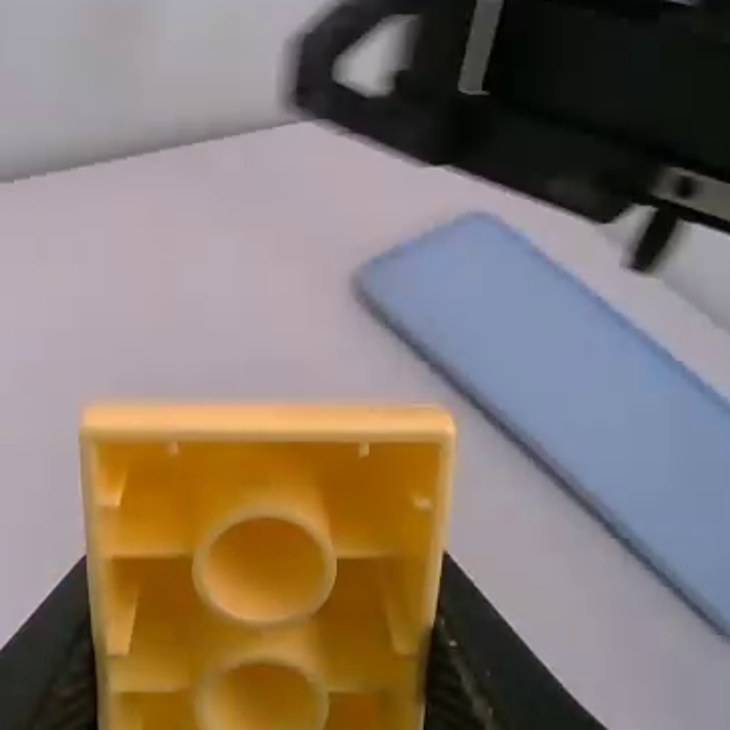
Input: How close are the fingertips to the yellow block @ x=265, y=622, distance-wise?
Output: approx. 1.8 cm
